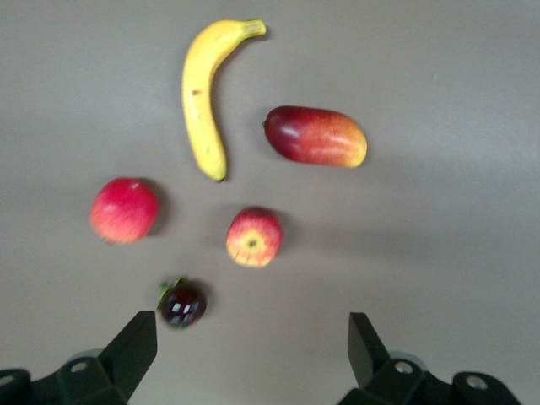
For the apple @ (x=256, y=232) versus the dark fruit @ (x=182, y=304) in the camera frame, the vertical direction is up.
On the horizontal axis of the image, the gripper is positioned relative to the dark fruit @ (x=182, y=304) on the right.
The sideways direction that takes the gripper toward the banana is left.
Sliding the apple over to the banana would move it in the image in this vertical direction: up.
